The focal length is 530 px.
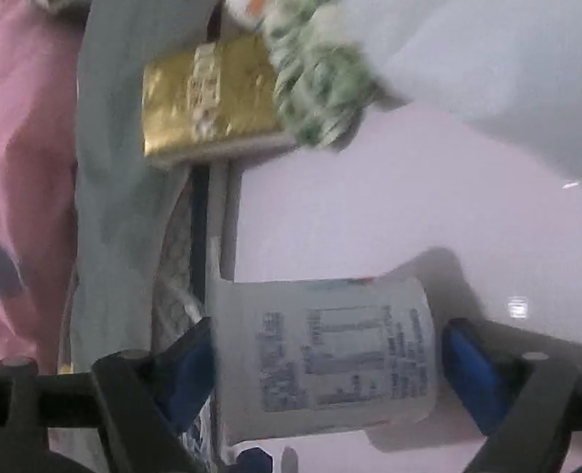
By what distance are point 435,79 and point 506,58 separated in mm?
26

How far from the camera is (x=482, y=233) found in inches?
6.11

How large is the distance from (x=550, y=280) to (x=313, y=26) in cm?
11.8

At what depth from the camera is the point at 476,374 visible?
0.103m

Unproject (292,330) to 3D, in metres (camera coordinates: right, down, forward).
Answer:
(0.000, 0.021, 0.120)

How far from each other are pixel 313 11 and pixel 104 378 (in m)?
0.167

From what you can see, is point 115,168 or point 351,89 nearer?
point 351,89

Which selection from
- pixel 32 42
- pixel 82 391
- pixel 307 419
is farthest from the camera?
pixel 32 42

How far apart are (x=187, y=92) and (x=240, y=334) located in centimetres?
15.5

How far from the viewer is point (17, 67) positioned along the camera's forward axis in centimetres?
42.7

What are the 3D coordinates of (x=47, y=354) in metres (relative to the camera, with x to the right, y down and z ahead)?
(-0.222, 0.109, 0.445)

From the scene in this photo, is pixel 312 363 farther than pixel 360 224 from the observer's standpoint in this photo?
No

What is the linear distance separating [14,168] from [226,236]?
244 mm

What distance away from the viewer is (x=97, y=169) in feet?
0.974

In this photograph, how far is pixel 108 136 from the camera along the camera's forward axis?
289mm

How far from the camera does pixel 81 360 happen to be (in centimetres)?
31.9

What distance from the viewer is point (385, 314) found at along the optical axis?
0.405 ft

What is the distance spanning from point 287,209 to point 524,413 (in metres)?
0.180

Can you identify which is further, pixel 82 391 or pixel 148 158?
pixel 148 158

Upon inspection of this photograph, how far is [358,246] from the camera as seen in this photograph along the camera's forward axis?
20.4cm

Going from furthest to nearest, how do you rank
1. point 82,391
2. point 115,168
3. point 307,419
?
point 115,168 > point 307,419 > point 82,391

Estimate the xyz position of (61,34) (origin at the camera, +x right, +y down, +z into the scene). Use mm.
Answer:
(-220, -187, 448)

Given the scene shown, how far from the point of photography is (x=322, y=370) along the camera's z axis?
0.386 feet
